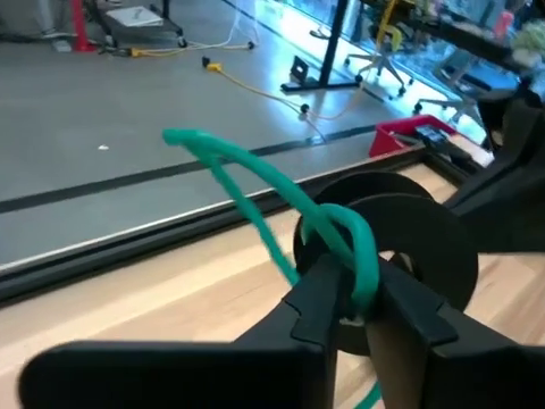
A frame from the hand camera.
What's the 3D distance the point at (504, 319) to the point at (36, 114)? 7.4 feet
At what distance from the camera does the point at (36, 114) appear? 6.5 feet
camera to the point at (504, 319) distance pls 1.2 feet
